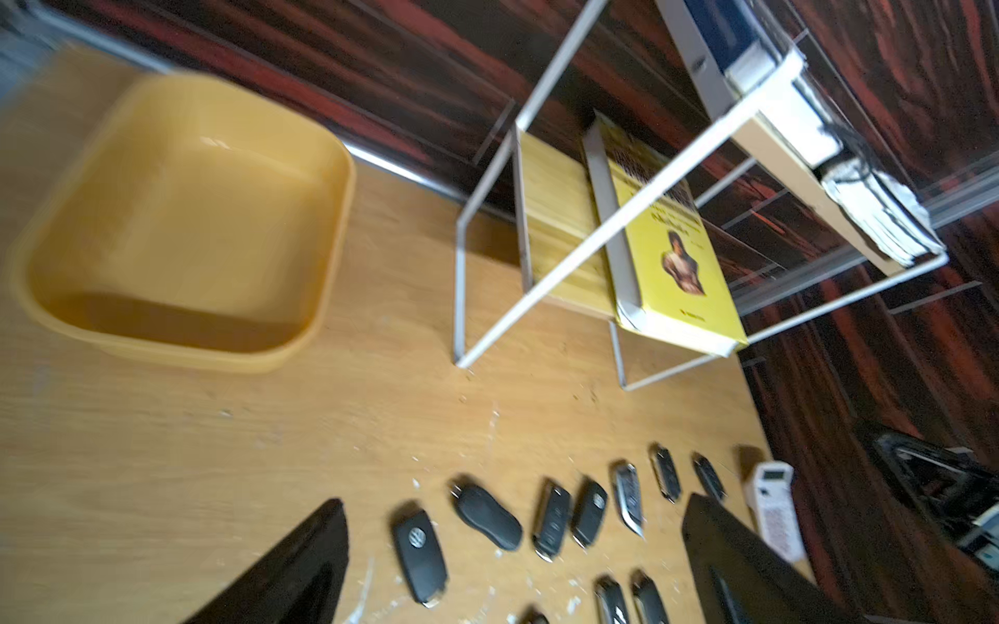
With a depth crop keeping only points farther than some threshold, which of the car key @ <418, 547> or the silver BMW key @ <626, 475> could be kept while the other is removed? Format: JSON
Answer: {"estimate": "the silver BMW key"}
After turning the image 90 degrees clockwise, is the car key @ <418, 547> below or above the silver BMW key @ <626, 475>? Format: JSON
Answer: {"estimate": "above"}
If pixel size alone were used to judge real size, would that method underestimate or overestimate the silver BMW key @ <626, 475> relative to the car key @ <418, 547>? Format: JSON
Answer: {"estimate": "underestimate"}
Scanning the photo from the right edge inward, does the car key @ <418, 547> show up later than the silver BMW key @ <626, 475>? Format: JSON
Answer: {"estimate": "yes"}
